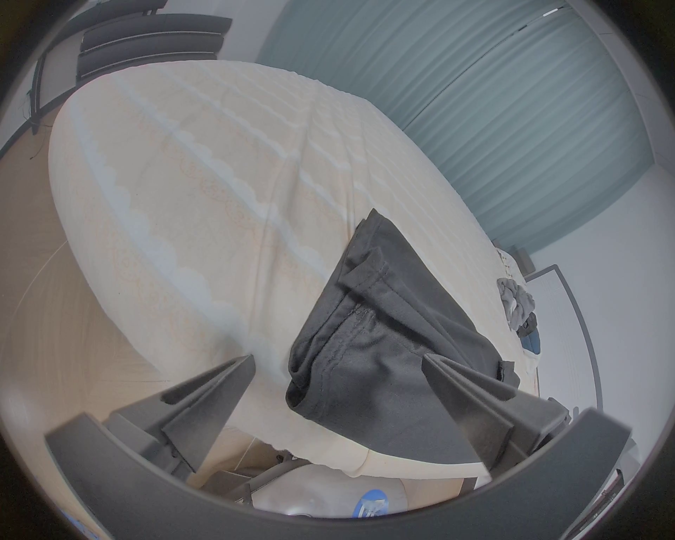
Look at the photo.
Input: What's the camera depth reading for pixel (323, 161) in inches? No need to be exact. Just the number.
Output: 8
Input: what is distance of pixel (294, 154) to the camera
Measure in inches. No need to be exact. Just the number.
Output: 7
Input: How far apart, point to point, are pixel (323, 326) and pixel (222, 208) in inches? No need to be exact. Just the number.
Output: 4
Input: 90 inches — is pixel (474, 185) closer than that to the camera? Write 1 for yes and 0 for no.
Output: 1
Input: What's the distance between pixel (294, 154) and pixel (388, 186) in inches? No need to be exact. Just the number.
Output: 7
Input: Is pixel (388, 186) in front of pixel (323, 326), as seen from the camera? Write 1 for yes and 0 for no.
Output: 0
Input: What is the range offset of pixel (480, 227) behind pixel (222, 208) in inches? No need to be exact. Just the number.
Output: 36
